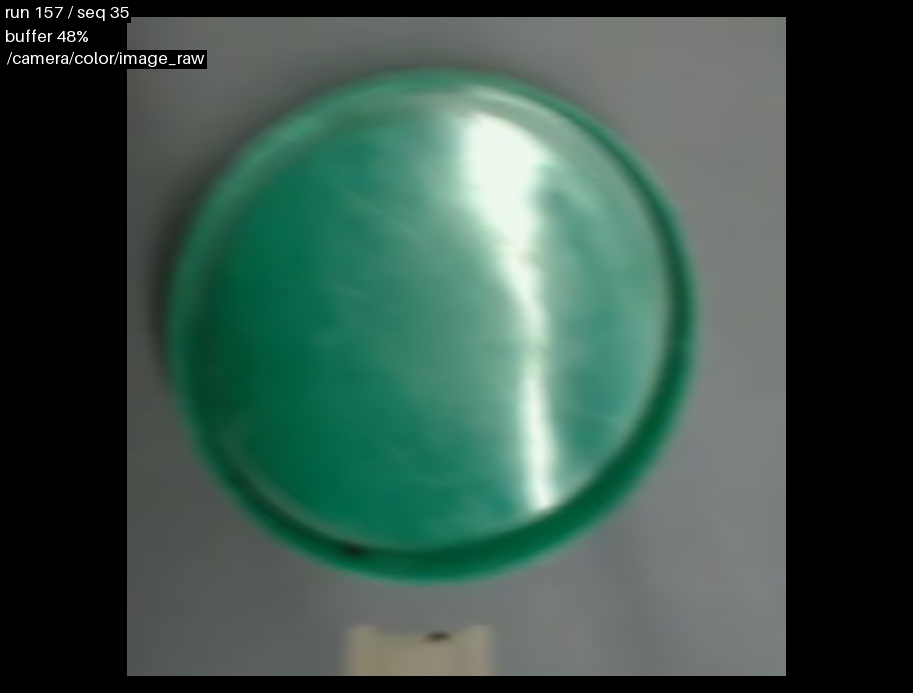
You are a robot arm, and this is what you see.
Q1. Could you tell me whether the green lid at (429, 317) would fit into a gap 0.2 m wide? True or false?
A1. true

